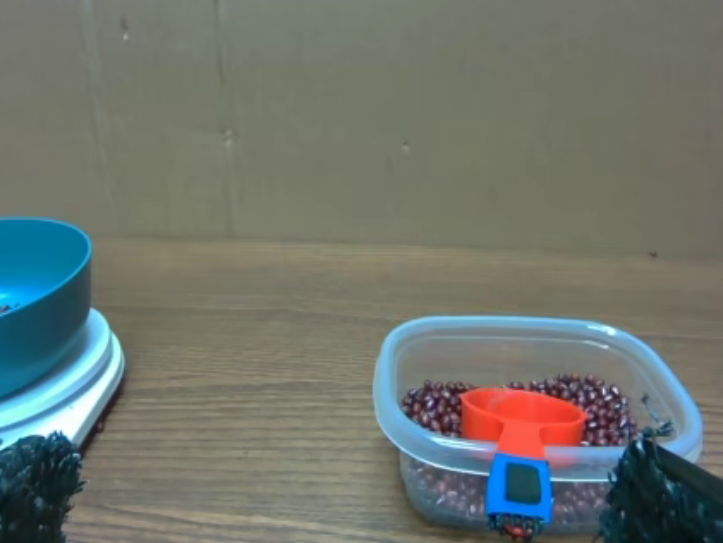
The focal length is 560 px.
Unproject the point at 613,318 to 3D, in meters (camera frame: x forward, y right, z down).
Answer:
(0.495, 0.222, 0.041)

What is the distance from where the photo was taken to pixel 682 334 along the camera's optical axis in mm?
474

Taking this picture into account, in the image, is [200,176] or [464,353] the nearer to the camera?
[464,353]

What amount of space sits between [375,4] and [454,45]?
8.6 centimetres

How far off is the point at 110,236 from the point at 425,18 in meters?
0.43

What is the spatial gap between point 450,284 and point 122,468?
0.33 meters

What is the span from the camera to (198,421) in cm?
36.9

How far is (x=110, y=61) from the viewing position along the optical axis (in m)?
0.57

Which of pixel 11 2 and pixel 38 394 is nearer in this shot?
pixel 38 394

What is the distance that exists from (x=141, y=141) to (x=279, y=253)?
0.19 m

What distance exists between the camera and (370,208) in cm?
62.0

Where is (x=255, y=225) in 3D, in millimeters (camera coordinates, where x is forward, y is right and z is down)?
(636, -122, -52)

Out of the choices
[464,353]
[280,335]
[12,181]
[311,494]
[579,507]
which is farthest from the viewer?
[12,181]

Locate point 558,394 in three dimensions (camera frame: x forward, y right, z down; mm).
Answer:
(341, 119, 74)

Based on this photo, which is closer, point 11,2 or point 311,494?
point 311,494

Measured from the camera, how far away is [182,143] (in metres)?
0.60

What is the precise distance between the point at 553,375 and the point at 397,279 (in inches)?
8.95

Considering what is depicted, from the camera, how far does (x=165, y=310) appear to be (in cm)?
49.9

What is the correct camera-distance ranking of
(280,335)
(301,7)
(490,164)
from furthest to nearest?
(490,164), (301,7), (280,335)

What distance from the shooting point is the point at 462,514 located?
0.929 feet

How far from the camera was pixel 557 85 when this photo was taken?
21.72 inches

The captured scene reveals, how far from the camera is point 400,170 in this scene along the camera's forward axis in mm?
599

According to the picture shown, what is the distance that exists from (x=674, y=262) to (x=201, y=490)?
53.2cm
